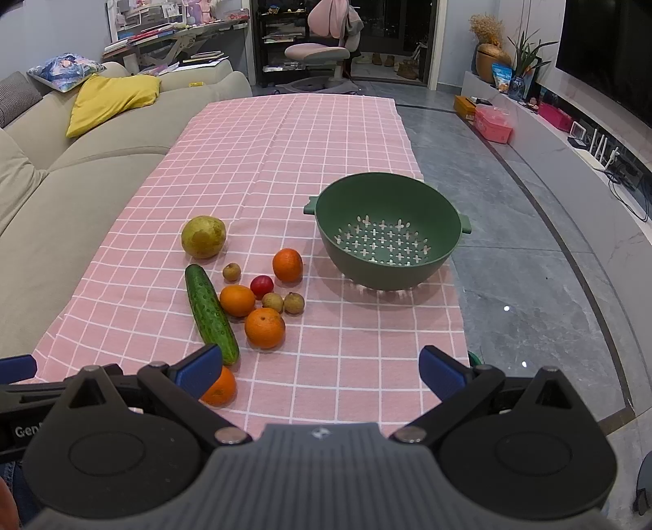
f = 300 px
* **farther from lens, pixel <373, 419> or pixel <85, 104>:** pixel <85, 104>
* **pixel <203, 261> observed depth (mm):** 459
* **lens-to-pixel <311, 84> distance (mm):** 2243
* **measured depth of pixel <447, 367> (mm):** 98
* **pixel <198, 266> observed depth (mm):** 411
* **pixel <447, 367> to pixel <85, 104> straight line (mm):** 1617
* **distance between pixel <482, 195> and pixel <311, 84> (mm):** 1766
